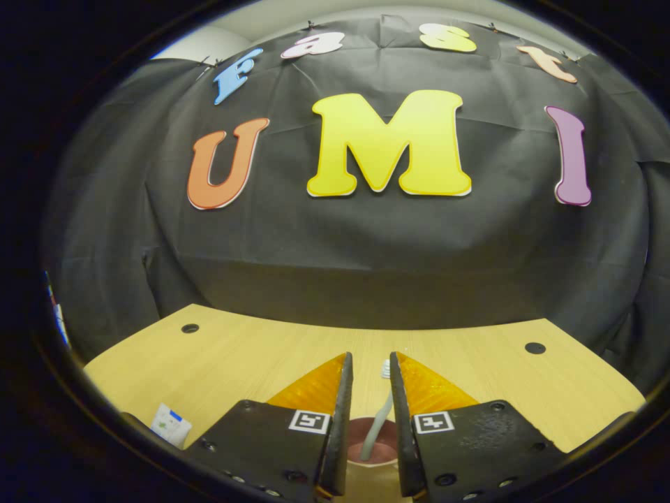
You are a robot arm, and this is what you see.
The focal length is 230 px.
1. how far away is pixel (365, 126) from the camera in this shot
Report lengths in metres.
0.426 metres
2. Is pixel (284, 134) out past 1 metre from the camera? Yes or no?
No
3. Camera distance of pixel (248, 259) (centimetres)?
54.4 centimetres
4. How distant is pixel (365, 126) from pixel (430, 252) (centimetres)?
35.0 centimetres
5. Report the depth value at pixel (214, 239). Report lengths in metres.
0.562 metres
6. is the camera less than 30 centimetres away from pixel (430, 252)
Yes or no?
No
